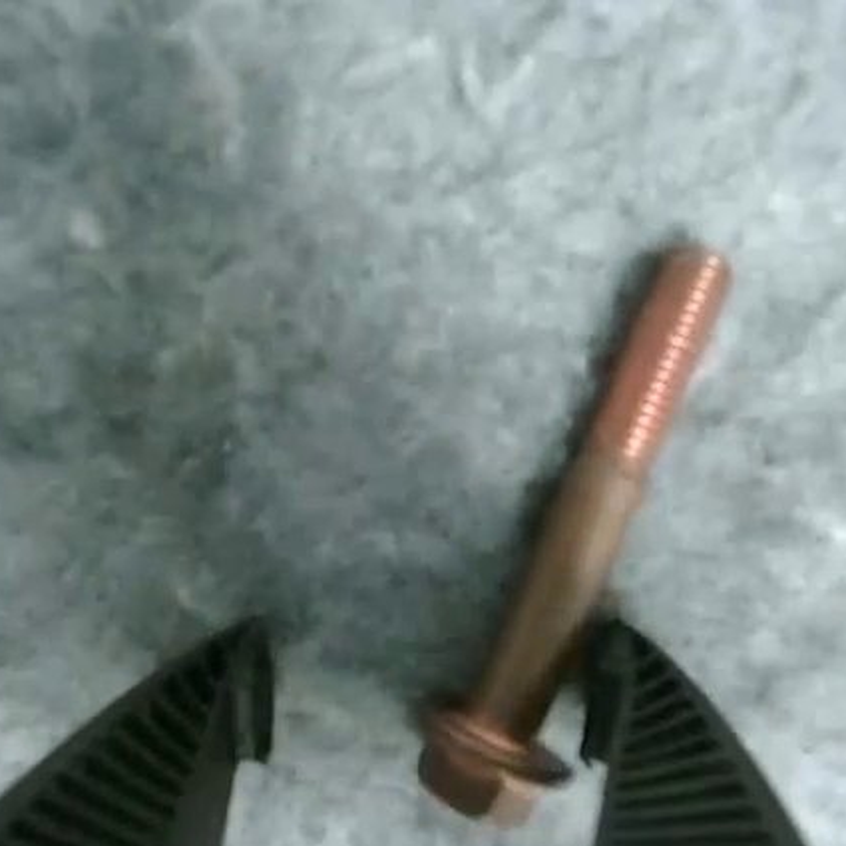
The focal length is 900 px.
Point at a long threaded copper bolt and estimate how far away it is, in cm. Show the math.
Pixel: (484, 765)
Opposite edges: (462, 812), (706, 342)
Size in pixels = √((706 - 462)² + (812 - 342)²) = 530 px
True size ≈ 6.3 cm
Depth = focal length · true size / size in pixels = 900 · 6.3 / 530 = 10.7 cm
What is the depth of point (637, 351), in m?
0.107
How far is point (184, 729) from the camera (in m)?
0.100
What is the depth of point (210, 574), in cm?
11.5
